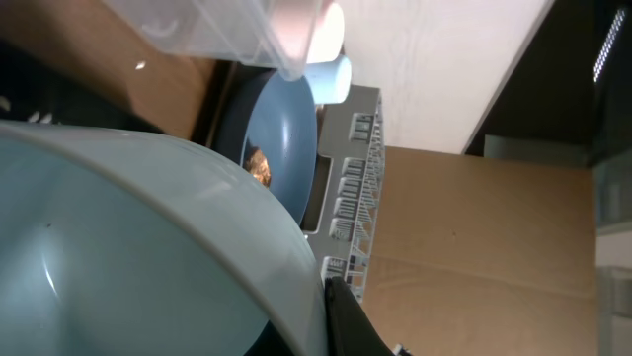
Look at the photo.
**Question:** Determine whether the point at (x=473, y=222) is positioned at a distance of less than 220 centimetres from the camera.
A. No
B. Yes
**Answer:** B.

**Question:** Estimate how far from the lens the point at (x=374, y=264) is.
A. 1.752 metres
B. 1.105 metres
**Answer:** B.

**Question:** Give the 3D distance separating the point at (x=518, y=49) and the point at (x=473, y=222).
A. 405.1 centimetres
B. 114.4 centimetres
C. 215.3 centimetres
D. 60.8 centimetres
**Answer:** D.

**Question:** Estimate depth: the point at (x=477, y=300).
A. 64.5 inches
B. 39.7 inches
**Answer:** B.

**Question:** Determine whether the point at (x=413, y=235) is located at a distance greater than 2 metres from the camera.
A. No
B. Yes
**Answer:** A.

